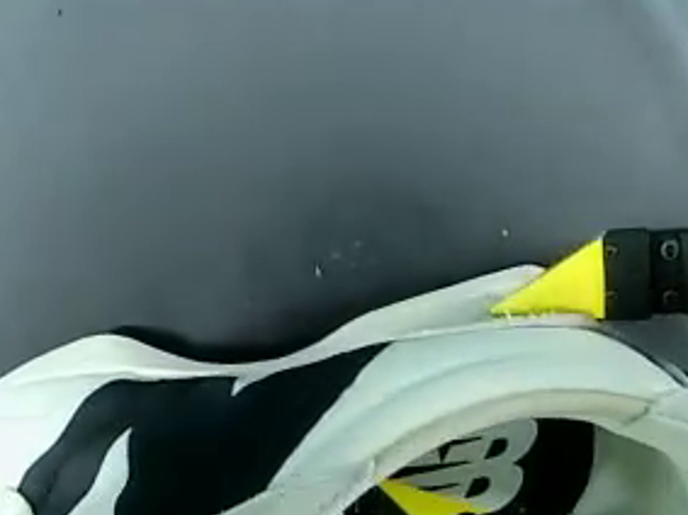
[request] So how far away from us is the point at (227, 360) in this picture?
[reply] ~17.4 centimetres
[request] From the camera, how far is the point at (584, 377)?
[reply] ~10.1 centimetres
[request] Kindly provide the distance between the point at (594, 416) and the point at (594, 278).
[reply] ~3.8 centimetres
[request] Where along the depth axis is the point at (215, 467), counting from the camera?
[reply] ~9.9 centimetres
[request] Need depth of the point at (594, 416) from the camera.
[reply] ~9.8 centimetres
